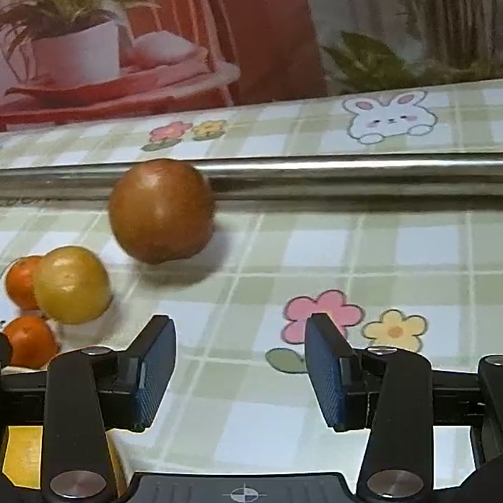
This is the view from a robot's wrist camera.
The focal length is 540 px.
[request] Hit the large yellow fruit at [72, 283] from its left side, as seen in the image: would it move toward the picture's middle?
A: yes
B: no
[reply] A
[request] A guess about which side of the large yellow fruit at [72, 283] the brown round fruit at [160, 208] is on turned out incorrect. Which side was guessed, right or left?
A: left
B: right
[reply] A
